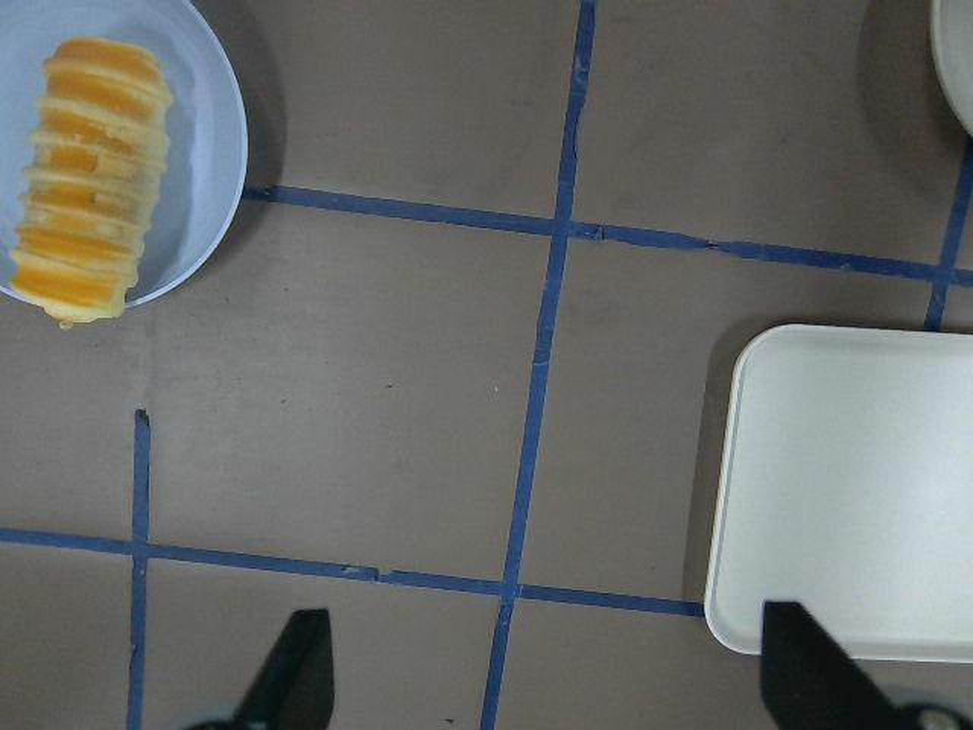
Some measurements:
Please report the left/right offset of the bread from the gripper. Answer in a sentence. The TCP must translate sideways to align with the bread, by 218 mm left.
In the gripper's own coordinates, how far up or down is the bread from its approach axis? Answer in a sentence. In the wrist view, the vertical jog that puts the tool tip in line with the bread is 151 mm up.
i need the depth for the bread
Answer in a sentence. Looking through the camera, the bread is about 371 mm away.
